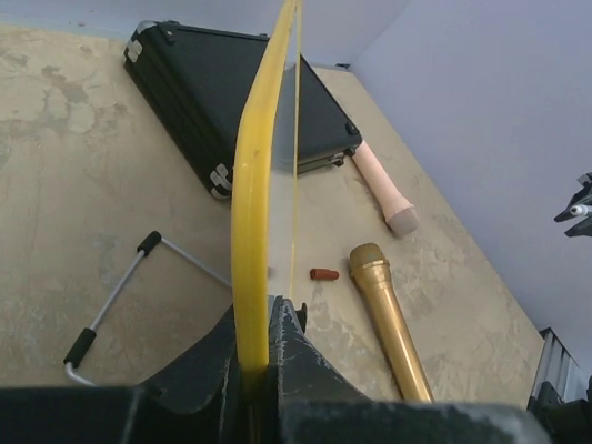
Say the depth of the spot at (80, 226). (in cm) 34.8 cm.
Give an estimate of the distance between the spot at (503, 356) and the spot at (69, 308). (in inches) 26.6 in.
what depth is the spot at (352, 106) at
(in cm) 88.3 cm.
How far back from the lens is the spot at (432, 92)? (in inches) 37.5 in.
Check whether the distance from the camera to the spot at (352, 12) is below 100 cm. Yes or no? Yes.
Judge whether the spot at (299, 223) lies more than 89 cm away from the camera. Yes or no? No.
